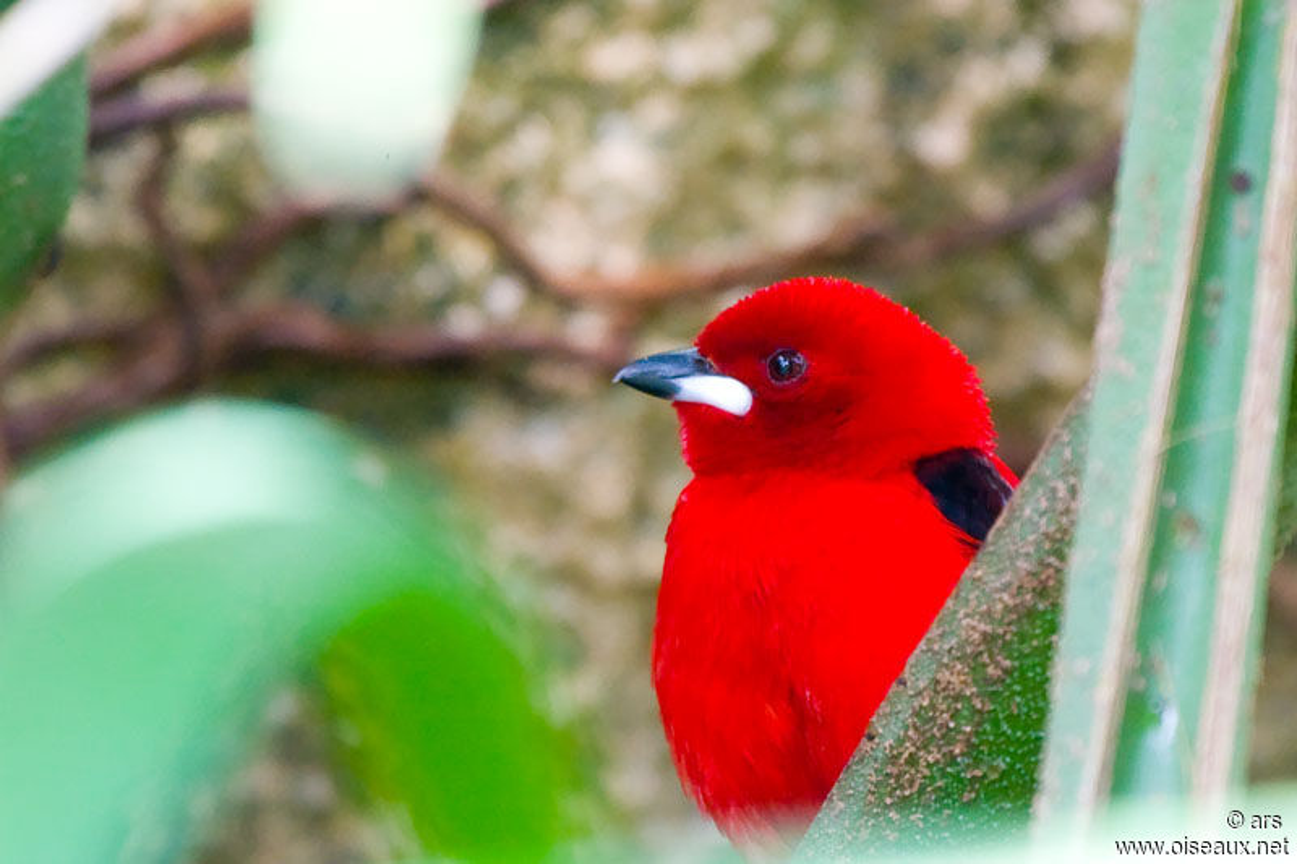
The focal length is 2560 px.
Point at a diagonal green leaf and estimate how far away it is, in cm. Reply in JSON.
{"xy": [970, 688], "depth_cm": 43.4}
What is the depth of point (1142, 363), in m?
0.382
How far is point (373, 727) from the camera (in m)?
0.372
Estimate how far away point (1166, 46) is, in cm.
39.3
